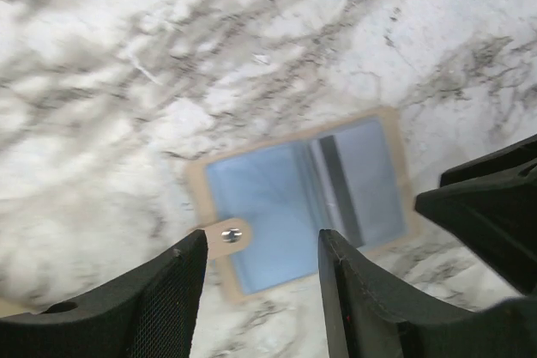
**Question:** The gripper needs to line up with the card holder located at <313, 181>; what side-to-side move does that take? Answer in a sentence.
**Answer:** The lateral offset of the card holder located at <313, 181> from the gripper fingertips is 0.032 m to the right.

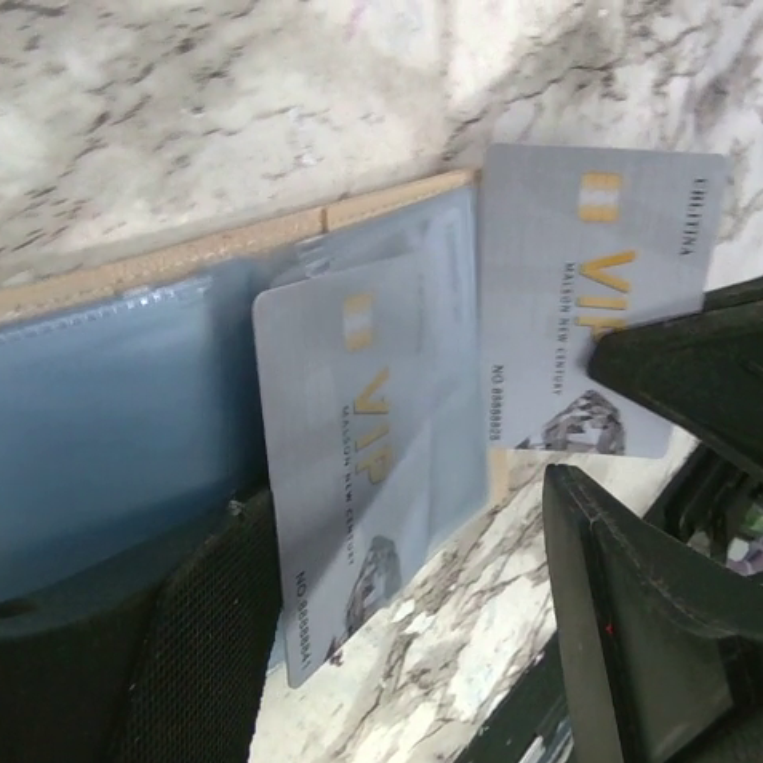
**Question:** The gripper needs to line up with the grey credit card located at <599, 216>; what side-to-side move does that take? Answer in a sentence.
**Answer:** The lateral offset of the grey credit card located at <599, 216> from the gripper fingertips is 0.042 m to the right.

